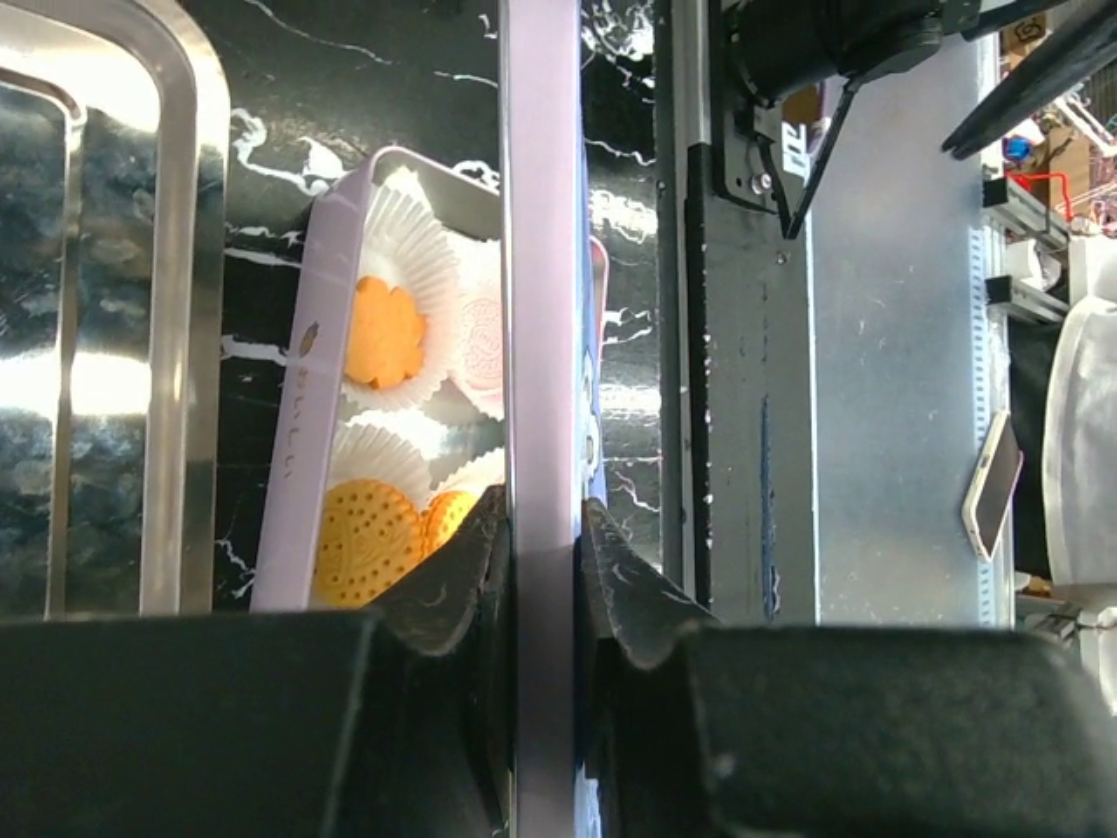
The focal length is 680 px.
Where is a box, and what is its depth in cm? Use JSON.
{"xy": [466, 208], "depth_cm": 27.5}
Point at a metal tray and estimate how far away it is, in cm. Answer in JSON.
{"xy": [114, 91], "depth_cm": 22.4}
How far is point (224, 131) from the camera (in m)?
0.237
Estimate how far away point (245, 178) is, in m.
0.251
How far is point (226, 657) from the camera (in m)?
0.033
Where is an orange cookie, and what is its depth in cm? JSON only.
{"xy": [390, 327], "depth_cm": 27.0}
